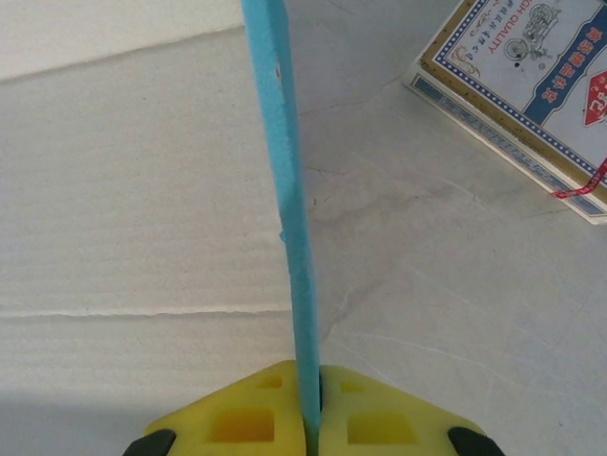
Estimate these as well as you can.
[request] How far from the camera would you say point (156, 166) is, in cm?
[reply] around 15.1 cm
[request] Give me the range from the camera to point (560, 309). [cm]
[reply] around 14.8 cm
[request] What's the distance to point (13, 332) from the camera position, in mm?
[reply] around 150 mm
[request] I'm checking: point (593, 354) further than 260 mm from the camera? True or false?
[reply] false
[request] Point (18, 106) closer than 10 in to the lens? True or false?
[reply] true
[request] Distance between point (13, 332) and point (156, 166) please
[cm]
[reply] around 8.1 cm
